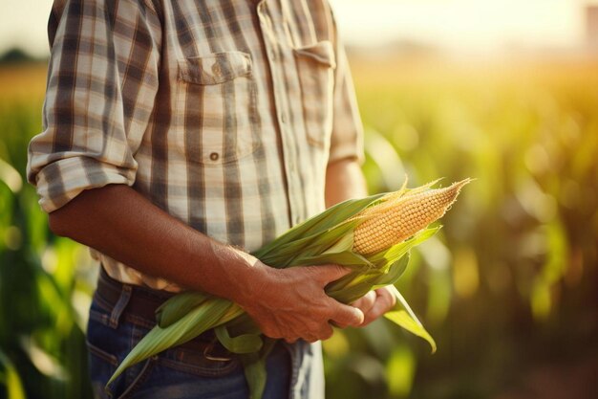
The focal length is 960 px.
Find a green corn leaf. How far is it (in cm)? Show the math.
Pixel: (180, 331)
Endpoints: (106, 384), (232, 303)
Apparent size = √((232 − 106)² + (384 − 303)²) = 150 px
Physical size ≈ 18.5 cm
Depth = focal length × physical size / apparent size = 960 × 18.5 / 150 = 118.4 cm
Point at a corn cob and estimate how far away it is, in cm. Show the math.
Pixel: (402, 216)
Endpoints: (353, 242), (470, 180)
Apparent size = √((470 − 353)² + (242 − 180)²) = 132 px
Physical size ≈ 16.1 cm
Depth = focal length × physical size / apparent size = 960 × 16.1 / 132 = 117.1 cm
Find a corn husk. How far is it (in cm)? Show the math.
Pixel: (309, 251)
Endpoints: (108, 383), (466, 182)
Apparent size = √((466 − 108)² + (383 − 182)²) = 411 px
Physical size ≈ 51.6 cm
Depth = focal length × physical size / apparent size = 960 × 51.6 / 411 = 120.5 cm
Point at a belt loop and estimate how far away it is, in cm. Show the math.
Pixel: (120, 305)
Endpoints: (111, 326), (129, 285)
Apparent size = √((129 − 111)² + (326 − 285)²) = 45 px
Physical size ≈ 5.7 cm
Depth = focal length × physical size / apparent size = 960 × 5.7 / 45 = 121.6 cm
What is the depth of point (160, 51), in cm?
114.7
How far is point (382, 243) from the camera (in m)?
1.189
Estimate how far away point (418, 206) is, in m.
1.156
